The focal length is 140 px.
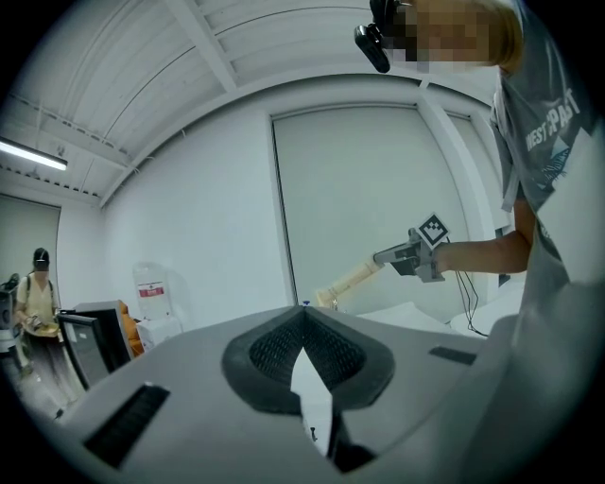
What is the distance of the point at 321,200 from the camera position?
97.7 centimetres

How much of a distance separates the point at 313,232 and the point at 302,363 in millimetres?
749

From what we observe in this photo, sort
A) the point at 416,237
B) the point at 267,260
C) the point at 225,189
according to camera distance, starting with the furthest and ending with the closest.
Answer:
the point at 225,189
the point at 267,260
the point at 416,237

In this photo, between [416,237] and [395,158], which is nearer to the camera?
[416,237]

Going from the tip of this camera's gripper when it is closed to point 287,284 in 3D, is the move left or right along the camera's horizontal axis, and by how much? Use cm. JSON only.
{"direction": "left", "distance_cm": 10.3}

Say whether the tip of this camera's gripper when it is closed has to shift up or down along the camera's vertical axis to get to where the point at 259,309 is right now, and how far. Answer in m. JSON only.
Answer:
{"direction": "down", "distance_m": 0.371}

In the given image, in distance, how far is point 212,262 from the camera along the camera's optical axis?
0.878 metres

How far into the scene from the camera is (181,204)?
96.9 centimetres

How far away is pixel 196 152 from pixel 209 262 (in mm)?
1030

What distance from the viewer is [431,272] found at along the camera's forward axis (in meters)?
0.253

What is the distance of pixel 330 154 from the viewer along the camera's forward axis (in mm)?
1008

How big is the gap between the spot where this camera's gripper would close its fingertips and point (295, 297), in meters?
0.880

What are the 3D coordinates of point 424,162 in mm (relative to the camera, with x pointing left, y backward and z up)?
(-1044, -910, 676)

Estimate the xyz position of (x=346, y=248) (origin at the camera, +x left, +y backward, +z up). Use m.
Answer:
(-0.288, -0.926, -0.050)

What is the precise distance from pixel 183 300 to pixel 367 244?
1453 mm

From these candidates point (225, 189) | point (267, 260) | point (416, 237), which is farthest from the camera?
point (225, 189)

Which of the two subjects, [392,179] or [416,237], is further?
[392,179]

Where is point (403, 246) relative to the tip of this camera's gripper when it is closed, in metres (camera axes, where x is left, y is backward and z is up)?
(-0.233, -0.193, 0.040)

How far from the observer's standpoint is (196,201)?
3.101 ft

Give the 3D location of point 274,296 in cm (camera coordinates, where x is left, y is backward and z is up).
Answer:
(16.8, -79.9, -32.9)

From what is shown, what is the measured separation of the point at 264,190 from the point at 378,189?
804 mm

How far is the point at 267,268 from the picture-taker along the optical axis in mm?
819

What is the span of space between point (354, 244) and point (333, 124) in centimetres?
106.0

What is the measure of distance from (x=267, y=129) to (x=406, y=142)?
120.2 centimetres

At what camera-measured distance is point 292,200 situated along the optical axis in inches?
39.47

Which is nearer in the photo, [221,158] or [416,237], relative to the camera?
[416,237]

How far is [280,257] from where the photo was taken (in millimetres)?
816
